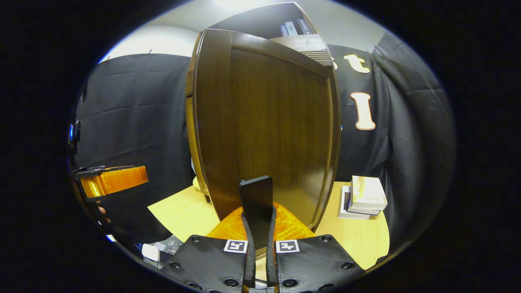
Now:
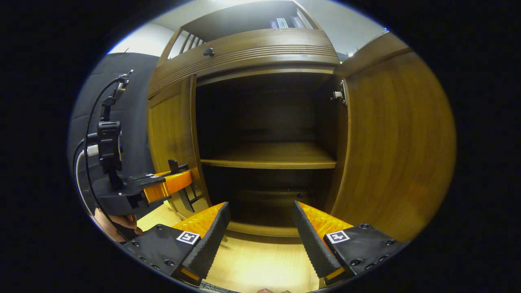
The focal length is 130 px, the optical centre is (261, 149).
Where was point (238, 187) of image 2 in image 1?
hidden
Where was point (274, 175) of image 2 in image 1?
hidden
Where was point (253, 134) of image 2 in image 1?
hidden
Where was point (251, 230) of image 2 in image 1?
hidden
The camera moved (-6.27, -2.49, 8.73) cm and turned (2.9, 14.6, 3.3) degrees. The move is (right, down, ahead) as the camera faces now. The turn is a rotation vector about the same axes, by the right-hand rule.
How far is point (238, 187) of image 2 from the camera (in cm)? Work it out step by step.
In image 1: hidden, so can't triangulate
Estimated depth ≈ 66.7 cm
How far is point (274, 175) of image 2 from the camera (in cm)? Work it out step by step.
In image 1: hidden, so can't triangulate
Estimated depth ≈ 62.8 cm
